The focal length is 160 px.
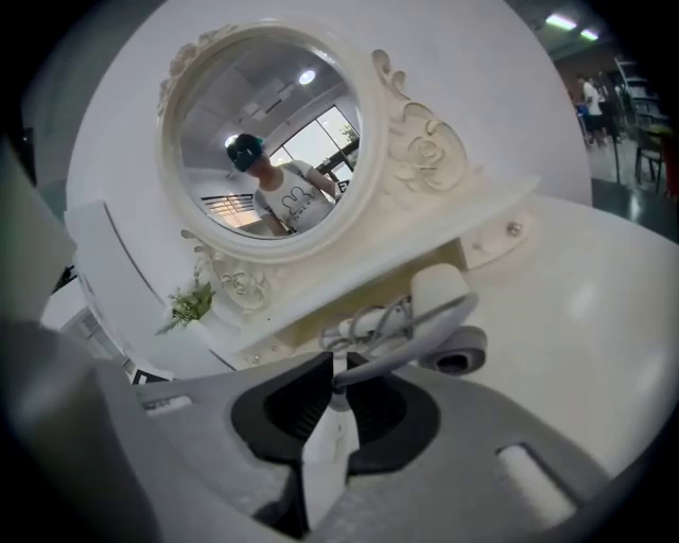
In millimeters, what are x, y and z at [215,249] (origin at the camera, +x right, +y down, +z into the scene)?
(-317, -54, 345)

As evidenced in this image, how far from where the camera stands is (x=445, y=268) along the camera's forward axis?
17.3cm

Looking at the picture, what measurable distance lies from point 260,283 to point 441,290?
0.390m

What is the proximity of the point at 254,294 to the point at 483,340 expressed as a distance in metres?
0.458

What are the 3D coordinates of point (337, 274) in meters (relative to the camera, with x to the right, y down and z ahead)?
(-0.005, 0.006, 0.319)

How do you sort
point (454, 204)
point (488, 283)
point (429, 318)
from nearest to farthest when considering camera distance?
1. point (429, 318)
2. point (488, 283)
3. point (454, 204)

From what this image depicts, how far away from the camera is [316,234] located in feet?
1.028

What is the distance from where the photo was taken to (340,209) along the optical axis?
292 millimetres

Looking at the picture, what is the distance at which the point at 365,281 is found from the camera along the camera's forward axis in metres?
0.234

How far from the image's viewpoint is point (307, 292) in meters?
0.346

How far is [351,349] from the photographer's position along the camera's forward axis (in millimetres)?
233

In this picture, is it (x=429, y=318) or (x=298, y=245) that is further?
(x=298, y=245)

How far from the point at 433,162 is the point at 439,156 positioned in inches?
0.71

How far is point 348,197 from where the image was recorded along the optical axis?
28.2 cm

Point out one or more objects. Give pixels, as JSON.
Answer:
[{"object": "grey cord", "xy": [408, 339]}, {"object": "white plug", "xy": [331, 451]}, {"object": "hair dryer", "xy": [444, 302]}]

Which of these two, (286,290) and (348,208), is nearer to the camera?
(348,208)

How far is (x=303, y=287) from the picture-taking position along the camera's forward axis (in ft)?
1.230

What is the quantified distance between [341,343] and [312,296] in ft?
0.328
